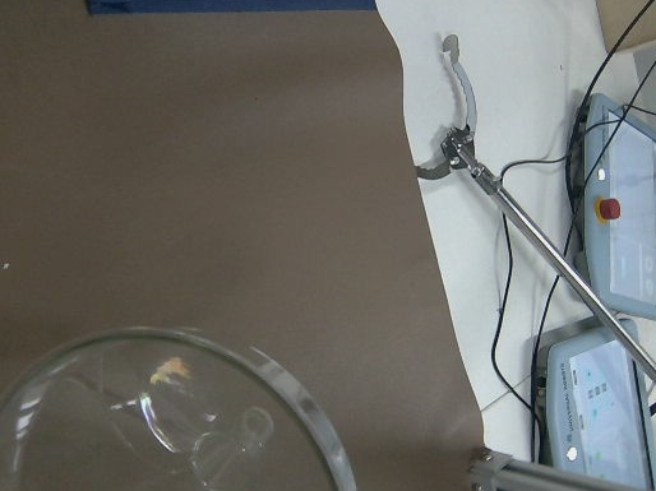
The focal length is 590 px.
Order point (654, 172) and point (183, 1) by distance to the camera: which is closest?
point (183, 1)
Which is the far one, point (366, 149) or point (534, 175)?
point (534, 175)
Give me the depth of point (303, 119).
15.6 inches
Point (534, 175) is how far from point (303, 119)?
18.3 inches
Estimate, in the real 3D scene, the distance from point (366, 149) to point (148, 17).
6.9 inches
Please report the distance between the lens and point (148, 17).
13.0 inches
Estimate the camera's range to point (248, 310).
14.2 inches
